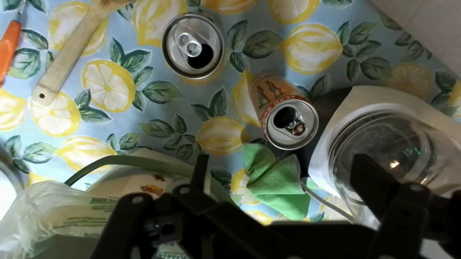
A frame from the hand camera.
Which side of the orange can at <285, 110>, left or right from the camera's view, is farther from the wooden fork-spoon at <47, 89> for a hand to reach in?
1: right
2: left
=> 1
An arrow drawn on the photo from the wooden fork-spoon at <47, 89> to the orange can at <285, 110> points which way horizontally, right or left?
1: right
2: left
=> 1
